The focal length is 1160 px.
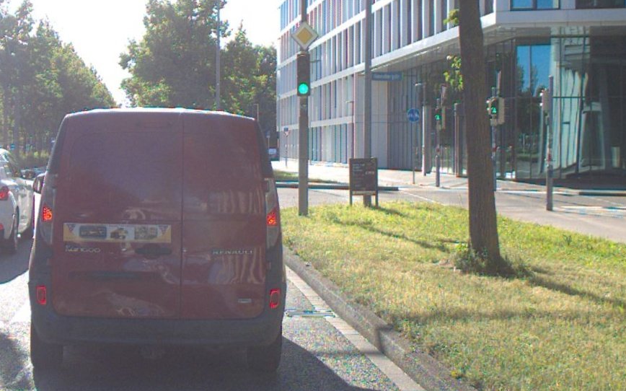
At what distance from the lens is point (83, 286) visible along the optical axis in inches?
285

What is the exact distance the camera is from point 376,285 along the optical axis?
11.9 metres

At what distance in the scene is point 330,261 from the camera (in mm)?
14397

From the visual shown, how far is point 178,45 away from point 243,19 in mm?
5402

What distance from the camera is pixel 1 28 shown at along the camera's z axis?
216 feet

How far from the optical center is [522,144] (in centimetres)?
5544

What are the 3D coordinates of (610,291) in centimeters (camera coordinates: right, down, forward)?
(300, 92, 1230)

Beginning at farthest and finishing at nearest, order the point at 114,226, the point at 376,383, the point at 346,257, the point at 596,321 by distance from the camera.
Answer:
the point at 346,257
the point at 596,321
the point at 376,383
the point at 114,226

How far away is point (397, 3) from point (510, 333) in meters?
63.5

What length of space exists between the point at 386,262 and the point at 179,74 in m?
52.2

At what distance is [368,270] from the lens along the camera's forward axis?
43.1 feet

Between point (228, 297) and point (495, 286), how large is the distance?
16.8ft

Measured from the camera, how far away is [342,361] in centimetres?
880

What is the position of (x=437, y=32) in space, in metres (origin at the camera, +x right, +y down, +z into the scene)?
(6.38, -8.03, 60.82)

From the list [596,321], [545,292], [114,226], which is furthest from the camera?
[545,292]

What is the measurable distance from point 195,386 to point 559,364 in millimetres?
2353

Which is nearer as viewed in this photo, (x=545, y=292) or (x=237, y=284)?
(x=237, y=284)

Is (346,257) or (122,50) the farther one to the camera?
(122,50)

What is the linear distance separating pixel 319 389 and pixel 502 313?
3.00m

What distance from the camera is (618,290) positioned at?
12.4 m

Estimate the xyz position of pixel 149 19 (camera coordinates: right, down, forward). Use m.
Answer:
(-9.70, -9.98, 68.32)

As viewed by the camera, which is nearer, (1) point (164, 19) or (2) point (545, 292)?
(2) point (545, 292)

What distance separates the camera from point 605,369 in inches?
302
